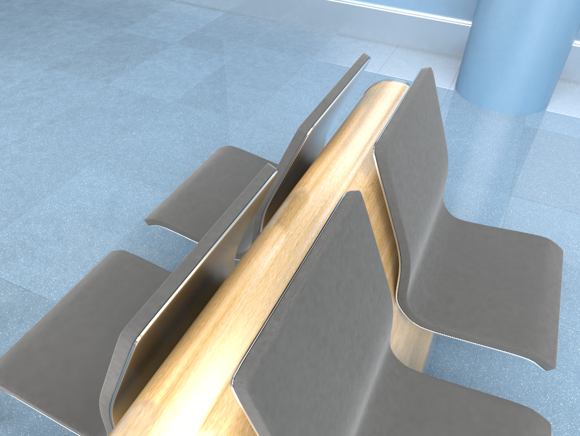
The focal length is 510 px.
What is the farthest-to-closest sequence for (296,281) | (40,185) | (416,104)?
(40,185), (416,104), (296,281)

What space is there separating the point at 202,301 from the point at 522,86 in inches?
100

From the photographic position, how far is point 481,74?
3059 millimetres

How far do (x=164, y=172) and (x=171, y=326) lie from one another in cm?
161

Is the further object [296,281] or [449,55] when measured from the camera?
[449,55]

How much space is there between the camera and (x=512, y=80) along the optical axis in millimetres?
2970

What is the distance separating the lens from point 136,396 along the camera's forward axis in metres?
1.07

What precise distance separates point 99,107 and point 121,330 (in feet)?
6.63

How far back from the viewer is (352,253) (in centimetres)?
99

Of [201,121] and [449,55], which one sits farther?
[449,55]

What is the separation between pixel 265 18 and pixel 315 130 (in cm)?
318

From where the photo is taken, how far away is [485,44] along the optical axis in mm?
2967

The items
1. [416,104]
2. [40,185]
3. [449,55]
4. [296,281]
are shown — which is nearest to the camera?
[296,281]

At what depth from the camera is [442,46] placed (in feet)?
12.1

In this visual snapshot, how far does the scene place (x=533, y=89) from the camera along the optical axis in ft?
9.83

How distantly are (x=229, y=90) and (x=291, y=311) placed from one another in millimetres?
2622

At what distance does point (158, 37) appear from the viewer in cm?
381

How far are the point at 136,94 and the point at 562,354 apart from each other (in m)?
2.64

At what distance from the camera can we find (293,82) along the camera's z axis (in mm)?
3327

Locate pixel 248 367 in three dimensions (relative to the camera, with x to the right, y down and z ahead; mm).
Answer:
(-59, 209, 711)

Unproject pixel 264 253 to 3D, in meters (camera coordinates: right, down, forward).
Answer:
(-0.05, 0.07, 1.03)

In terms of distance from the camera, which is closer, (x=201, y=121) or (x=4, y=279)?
(x=4, y=279)

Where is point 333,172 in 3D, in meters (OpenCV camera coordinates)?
(0.11, -0.11, 1.24)
